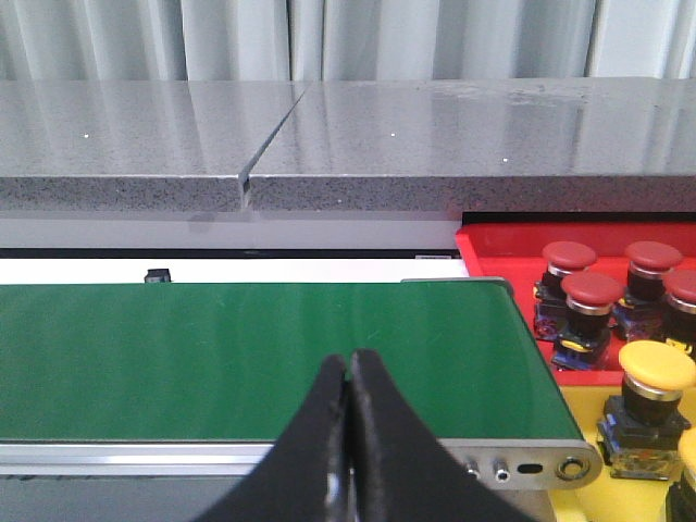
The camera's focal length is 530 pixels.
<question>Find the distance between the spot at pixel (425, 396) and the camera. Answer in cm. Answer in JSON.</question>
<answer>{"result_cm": 27.9}</answer>
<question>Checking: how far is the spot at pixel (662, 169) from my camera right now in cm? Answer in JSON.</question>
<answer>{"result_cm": 52.7}</answer>
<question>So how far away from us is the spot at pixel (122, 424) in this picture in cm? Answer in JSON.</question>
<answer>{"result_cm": 26.6}</answer>
